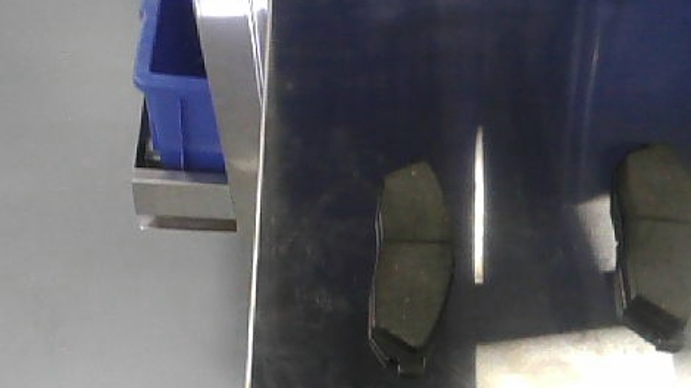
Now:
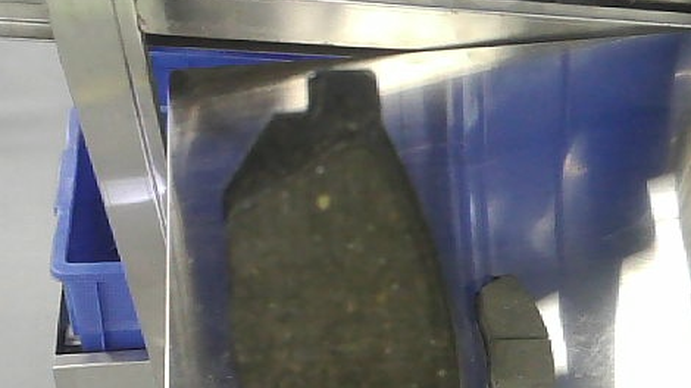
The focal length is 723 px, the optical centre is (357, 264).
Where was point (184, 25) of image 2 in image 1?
out of view
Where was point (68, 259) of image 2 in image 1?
[152, 69]
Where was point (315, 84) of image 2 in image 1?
moved
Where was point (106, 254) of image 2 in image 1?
[192, 69]
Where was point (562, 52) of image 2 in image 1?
out of view
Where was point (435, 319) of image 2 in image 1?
moved
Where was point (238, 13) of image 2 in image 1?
out of view
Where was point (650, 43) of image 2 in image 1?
out of view
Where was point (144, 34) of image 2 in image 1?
out of view
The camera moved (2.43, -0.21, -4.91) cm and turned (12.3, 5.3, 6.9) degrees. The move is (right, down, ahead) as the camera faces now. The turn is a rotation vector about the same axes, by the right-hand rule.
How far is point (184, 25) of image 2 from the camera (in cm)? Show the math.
In image 1: out of view, so can't triangulate
Depth by eye ~ 58.8 cm
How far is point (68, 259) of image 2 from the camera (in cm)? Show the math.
In image 1: (152, 69)
Lens distortion: small
Without the rotation = (152, 69) rotated by (-12.3, -5.3, -6.9) degrees = (72, 255)
Disparity in x = 72 - 68 = 4 px, too small to triangulate
Depth by eye ~ 86.6 cm
